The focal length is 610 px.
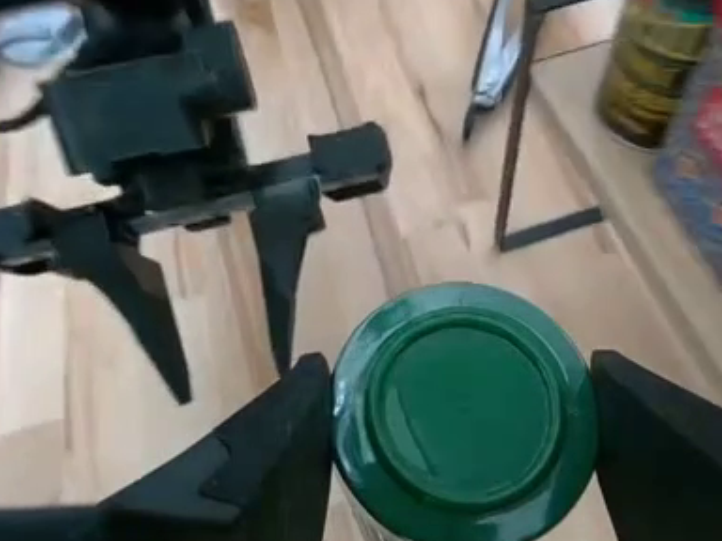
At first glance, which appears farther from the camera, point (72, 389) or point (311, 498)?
point (72, 389)

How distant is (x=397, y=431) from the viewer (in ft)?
0.311

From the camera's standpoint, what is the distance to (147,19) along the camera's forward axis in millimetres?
258

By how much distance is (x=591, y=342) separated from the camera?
0.356m

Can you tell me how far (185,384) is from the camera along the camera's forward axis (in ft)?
0.899

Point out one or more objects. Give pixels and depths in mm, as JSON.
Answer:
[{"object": "green-lidded jar", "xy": [461, 406], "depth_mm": 96}]

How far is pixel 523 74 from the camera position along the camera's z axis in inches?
10.68

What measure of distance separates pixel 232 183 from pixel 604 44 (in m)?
0.180

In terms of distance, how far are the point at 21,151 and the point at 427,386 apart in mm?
493

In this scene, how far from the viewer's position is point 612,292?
0.372m

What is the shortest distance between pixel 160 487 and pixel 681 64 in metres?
0.210

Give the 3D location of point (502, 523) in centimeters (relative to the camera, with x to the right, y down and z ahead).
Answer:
(2.1, 3.8, 8.9)

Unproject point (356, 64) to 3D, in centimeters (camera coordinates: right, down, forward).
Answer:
(-0.3, -16.8, 50.2)

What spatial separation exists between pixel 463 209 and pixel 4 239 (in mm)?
268

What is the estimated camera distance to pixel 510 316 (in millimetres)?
103

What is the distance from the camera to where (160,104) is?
0.216 meters

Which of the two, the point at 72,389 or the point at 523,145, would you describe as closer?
the point at 72,389

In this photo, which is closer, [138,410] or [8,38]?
[138,410]
